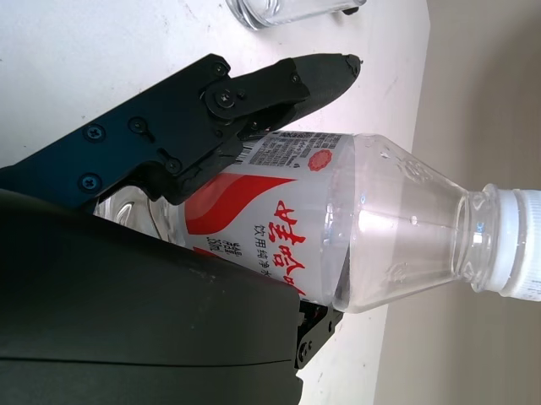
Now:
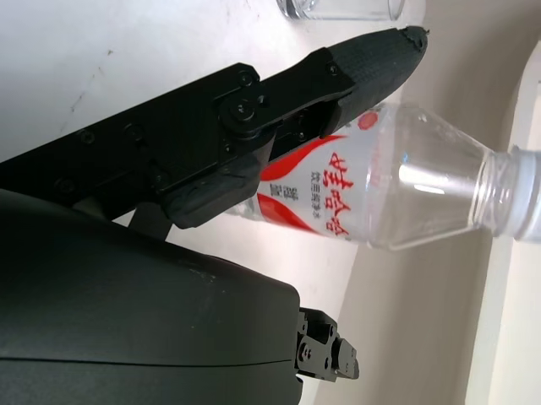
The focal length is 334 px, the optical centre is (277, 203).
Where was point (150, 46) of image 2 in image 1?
[61, 64]
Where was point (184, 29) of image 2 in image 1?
[109, 46]
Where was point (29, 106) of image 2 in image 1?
out of view
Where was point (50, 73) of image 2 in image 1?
out of view
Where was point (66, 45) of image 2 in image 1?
out of view
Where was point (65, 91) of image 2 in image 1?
out of view
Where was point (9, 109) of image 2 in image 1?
out of view
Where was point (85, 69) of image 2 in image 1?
out of view
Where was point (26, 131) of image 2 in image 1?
out of view
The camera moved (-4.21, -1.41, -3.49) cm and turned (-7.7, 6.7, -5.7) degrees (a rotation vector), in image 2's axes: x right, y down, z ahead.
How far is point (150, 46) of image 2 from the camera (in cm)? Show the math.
Match in image 1: (61, 64)
Lens distortion: small
With the camera's turn undone = (61, 64) rotated by (7.7, -6.7, 5.7) degrees = (1, -36)
Disparity in x = 1 - 150 = -149 px
Pixels from centre = 1 - 277 = -276 px
Depth = (focal length * move right - pixels from centre * move ahead) / disparity = (334 * (-4.21) - (-276) * (-3.49)) / (-149) = (-1406.14 - 963.24) / (-149) = -2369.38 / (-149) = 15.9 cm
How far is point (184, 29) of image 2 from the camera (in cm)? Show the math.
Match in image 1: (109, 46)
Lens distortion: small
With the camera's turn undone = (109, 46) rotated by (7.7, -6.7, 5.7) degrees = (62, -48)
Disparity in x = 62 - 184 = -122 px
Pixels from centre = 62 - 277 = -215 px
Depth = (focal length * move right - pixels from centre * move ahead) / disparity = (334 * (-4.21) - (-215) * (-3.49)) / (-122) = (-1406.14 - 750.35) / (-122) = -2156.49 / (-122) = 17.7 cm
